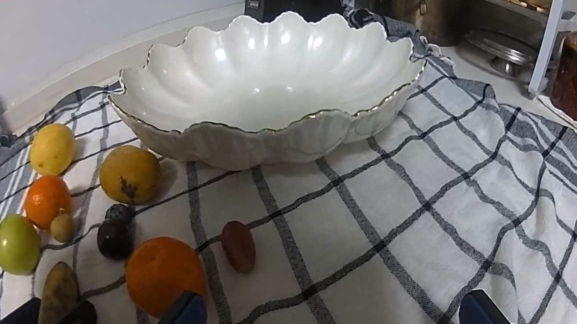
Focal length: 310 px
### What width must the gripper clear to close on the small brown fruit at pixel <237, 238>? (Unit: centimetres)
~1.8cm

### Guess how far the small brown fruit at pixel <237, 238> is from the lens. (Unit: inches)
~6.8in

